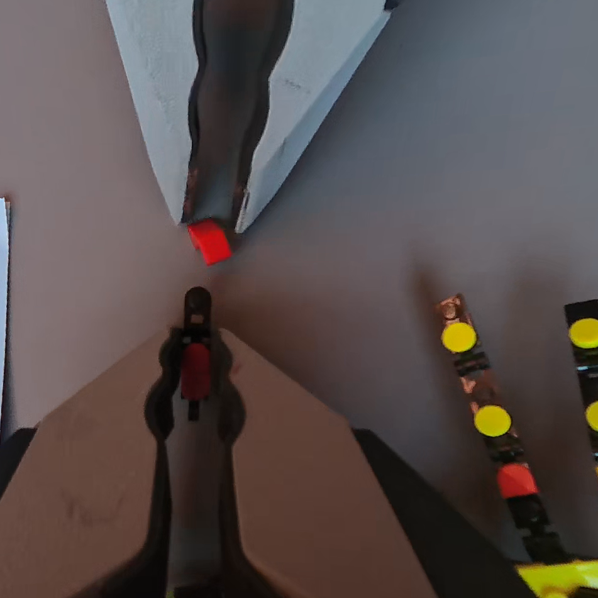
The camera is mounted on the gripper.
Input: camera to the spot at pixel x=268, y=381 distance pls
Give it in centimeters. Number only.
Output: 10.7
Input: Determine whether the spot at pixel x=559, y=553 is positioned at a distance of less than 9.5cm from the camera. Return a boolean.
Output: False
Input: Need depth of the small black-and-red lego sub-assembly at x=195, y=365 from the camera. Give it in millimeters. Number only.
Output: 137
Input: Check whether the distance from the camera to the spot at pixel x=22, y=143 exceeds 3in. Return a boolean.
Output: True
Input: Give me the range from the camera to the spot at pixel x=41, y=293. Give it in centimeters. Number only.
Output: 14.3
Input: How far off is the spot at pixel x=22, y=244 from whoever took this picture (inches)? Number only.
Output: 5.7
